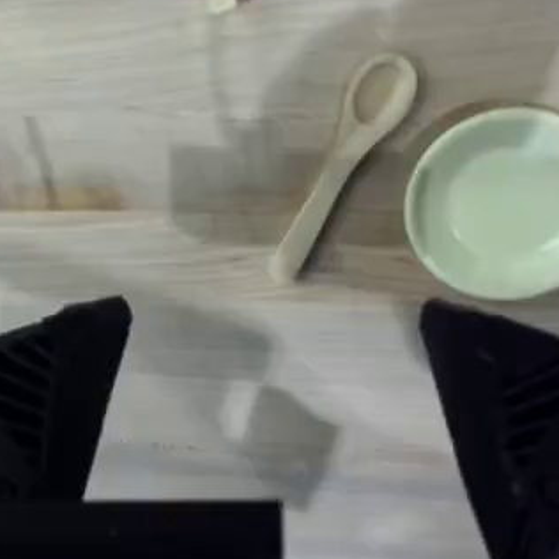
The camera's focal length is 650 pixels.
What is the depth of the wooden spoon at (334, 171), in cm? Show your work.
True span ≈ 11.1 cm
Edge pixels: (272, 275), (404, 55)
Apparent span = √((404 - 272)² + (275 - 55)²) = 257 px
Distance from the camera = focal length × true span / apparent span = 650 × 11.1 / 257 = 28.1 cm
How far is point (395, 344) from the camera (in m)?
0.31
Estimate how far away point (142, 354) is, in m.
0.34
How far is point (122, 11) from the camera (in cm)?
27.1
